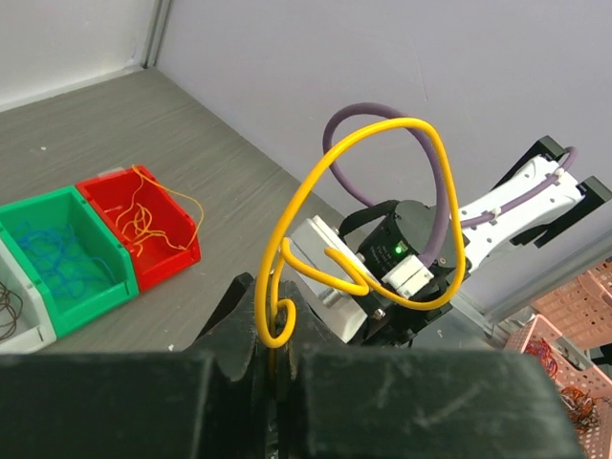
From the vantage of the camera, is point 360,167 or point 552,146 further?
point 360,167

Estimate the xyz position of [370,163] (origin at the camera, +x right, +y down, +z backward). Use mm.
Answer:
(139, -142, -912)

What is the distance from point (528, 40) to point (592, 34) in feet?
0.274

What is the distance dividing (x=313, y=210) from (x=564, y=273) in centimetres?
51.8

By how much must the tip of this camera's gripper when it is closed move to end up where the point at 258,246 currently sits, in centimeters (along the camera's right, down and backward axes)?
(-7.8, 1.3, -63.5)

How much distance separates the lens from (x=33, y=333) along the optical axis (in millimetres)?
465

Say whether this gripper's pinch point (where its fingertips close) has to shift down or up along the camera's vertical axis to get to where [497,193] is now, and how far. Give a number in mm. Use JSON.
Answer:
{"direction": "up", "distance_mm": 55}

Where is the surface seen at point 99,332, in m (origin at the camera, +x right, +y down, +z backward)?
(-0.283, 0.141, -0.545)

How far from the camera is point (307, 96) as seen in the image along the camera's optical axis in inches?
34.96

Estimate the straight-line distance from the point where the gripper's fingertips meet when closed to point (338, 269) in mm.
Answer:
62

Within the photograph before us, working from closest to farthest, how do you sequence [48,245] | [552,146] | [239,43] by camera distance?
[552,146]
[48,245]
[239,43]

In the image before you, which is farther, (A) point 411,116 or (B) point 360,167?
(B) point 360,167

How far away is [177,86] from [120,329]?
25.48 inches

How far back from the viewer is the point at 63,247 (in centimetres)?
59.0

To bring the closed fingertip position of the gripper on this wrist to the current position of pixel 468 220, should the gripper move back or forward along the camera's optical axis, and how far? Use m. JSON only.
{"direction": "forward", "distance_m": 0.247}

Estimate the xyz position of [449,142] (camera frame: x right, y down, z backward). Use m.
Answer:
(0.277, -0.169, -0.820)

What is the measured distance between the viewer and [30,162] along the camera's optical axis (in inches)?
25.89

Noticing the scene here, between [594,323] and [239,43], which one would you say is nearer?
[239,43]

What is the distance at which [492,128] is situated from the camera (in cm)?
77.5

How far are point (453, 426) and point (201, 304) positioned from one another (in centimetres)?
65.0

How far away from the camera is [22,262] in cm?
47.5

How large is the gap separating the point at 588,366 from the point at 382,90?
2.335 ft

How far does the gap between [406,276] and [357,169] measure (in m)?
0.685

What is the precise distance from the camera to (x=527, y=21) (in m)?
0.675

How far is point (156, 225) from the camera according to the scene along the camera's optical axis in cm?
67.8

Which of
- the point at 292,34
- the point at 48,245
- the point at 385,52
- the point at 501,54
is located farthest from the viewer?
the point at 292,34

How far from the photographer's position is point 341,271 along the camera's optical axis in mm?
204
